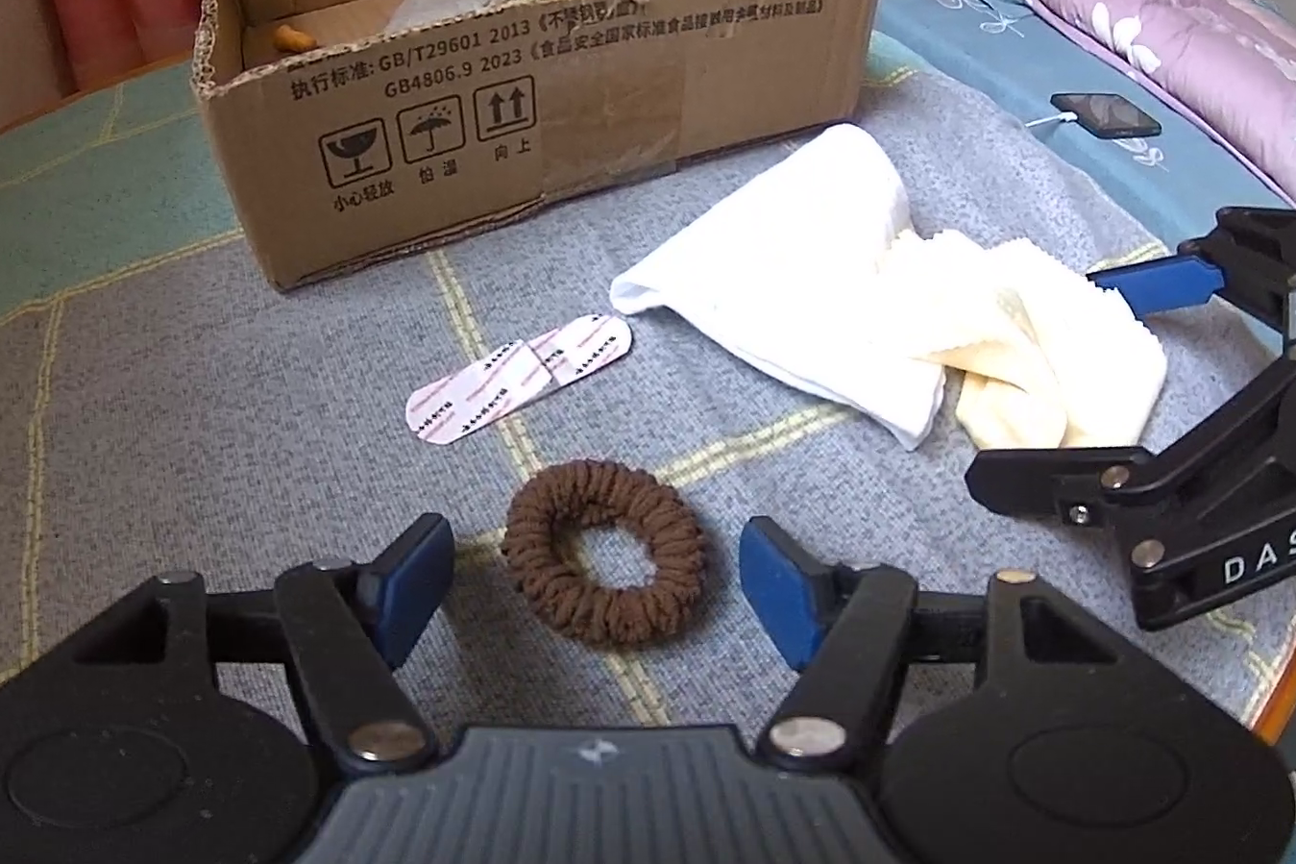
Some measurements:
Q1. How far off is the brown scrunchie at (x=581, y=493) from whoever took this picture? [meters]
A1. 0.162

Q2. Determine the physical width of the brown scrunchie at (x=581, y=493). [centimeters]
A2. 4.4

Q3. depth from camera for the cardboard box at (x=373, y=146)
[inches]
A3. 7.9

